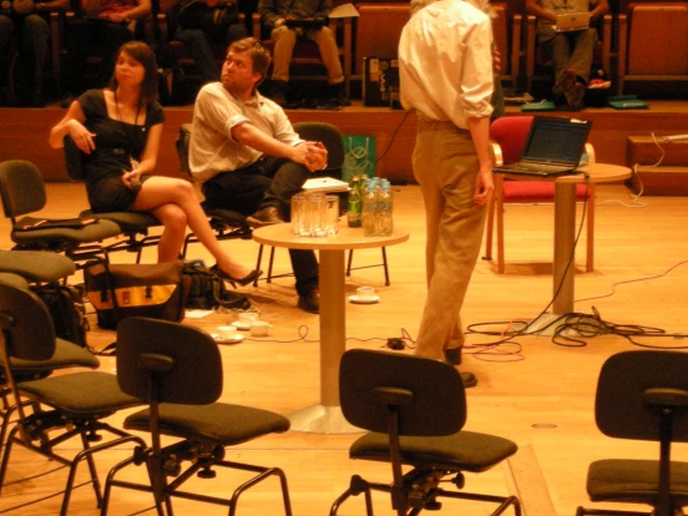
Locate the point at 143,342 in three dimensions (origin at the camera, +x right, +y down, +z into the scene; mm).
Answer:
(-488, 205, 6065)

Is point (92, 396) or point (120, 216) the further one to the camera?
point (120, 216)

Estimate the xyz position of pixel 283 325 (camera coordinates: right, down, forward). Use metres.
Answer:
(-0.27, 0.30, 11.14)

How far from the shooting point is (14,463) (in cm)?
818

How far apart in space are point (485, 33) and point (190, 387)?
2.87m

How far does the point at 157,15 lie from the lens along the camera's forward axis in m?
18.8

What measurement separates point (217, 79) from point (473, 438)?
1198 centimetres

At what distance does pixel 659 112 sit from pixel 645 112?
107 millimetres

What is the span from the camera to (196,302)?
11.6m

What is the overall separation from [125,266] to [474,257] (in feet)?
8.07

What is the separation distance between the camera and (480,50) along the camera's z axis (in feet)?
27.8

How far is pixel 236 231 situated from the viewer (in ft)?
39.9

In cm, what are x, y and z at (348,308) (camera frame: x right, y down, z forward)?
(2, 24, 1158)

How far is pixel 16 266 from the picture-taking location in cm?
960

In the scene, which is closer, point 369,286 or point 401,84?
point 401,84

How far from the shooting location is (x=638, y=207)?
16280 mm

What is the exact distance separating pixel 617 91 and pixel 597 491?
13213 mm

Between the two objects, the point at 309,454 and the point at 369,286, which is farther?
the point at 369,286

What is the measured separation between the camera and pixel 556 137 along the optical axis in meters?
10.7

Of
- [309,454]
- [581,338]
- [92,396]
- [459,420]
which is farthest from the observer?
[581,338]

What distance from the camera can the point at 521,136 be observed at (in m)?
13.2

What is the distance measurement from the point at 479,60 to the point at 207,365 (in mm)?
2828

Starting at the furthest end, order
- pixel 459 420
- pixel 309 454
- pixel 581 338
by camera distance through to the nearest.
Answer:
1. pixel 581 338
2. pixel 309 454
3. pixel 459 420
